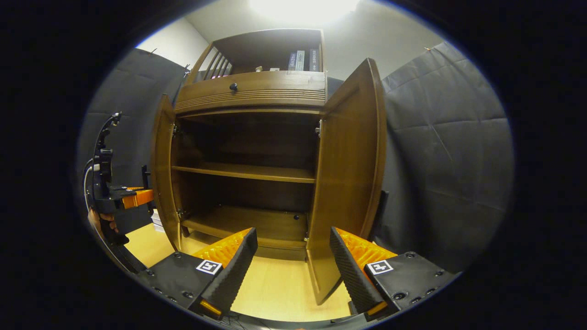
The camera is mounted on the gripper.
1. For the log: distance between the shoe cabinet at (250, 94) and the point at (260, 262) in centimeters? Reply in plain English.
Measured in 3D, the distance from the shoe cabinet at (250, 94) to the point at (260, 262) is 65.5 centimetres.
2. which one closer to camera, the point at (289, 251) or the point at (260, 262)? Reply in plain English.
Comparing the point at (289, 251) and the point at (260, 262), the smaller distance from the camera belongs to the point at (260, 262).
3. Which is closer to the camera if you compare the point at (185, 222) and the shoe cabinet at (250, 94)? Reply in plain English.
Weighing the point at (185, 222) against the shoe cabinet at (250, 94) for camera distance, the nearer is the shoe cabinet at (250, 94).
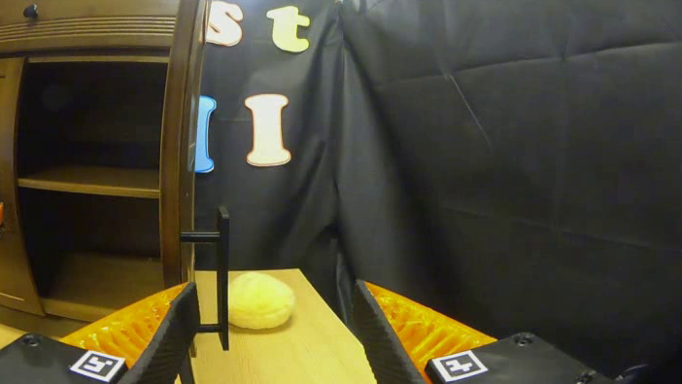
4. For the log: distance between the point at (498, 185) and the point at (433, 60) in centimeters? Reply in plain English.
Measured in 3D, the distance from the point at (498, 185) to the point at (433, 60) is 42.2 centimetres.
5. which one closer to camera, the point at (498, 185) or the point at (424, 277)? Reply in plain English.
Comparing the point at (498, 185) and the point at (424, 277), the smaller distance from the camera belongs to the point at (498, 185).
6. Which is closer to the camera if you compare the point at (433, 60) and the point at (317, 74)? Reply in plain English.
Weighing the point at (433, 60) against the point at (317, 74) for camera distance, the nearer is the point at (433, 60).
